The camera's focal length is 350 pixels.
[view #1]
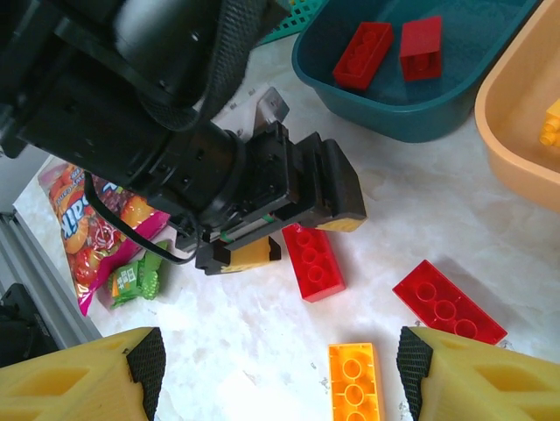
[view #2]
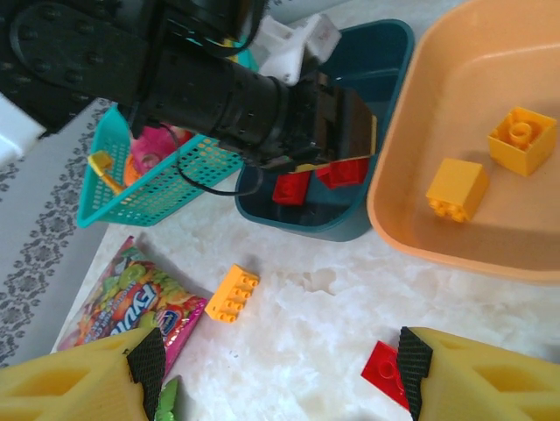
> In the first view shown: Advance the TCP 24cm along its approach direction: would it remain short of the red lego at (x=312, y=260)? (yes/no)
No
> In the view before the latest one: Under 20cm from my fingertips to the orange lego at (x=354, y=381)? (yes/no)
Yes
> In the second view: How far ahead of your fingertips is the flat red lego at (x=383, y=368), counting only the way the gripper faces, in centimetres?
12.1cm
